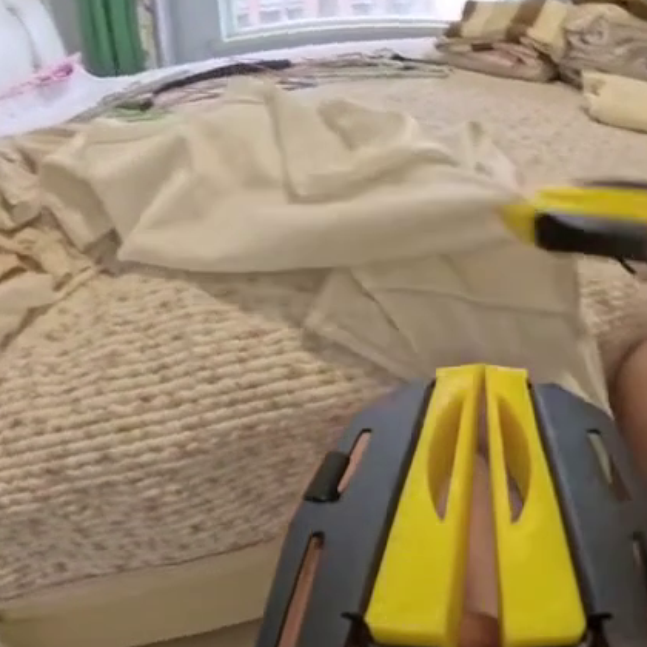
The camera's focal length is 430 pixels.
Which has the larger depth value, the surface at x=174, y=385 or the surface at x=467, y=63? surface at x=467, y=63
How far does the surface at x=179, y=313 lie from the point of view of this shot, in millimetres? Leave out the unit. 412
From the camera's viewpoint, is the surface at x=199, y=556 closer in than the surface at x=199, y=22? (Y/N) Y
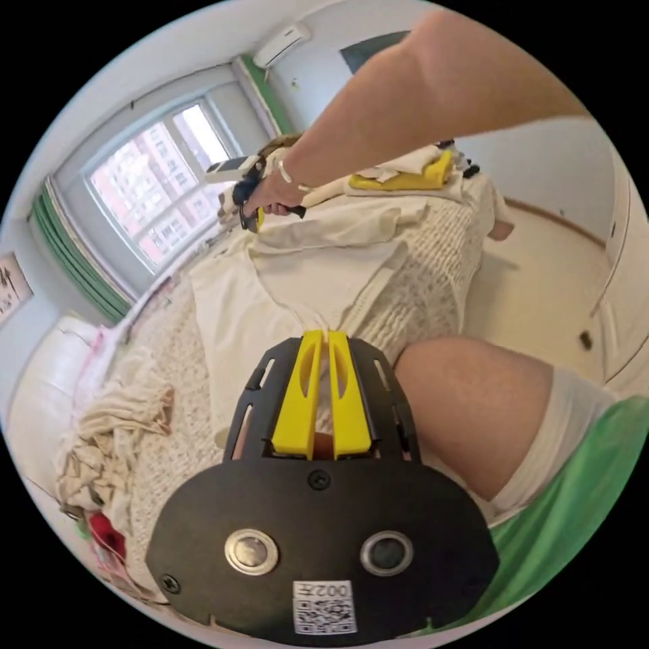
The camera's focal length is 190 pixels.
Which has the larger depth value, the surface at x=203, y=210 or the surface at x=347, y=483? surface at x=203, y=210
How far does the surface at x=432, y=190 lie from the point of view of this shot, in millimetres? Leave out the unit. 389
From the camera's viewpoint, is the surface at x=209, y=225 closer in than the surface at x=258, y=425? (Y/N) N
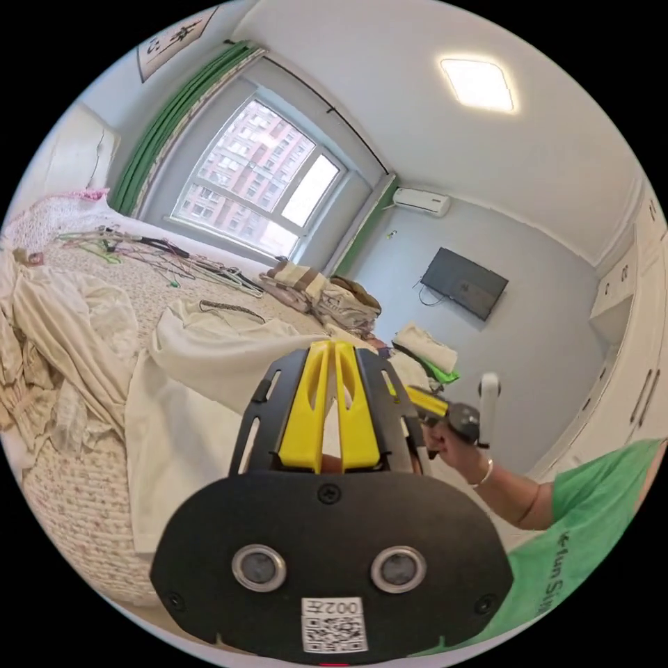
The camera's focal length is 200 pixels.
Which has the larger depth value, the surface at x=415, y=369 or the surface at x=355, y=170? surface at x=355, y=170
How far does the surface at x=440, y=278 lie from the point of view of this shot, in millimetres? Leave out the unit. 2425
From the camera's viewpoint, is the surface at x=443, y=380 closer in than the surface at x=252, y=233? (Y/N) Y
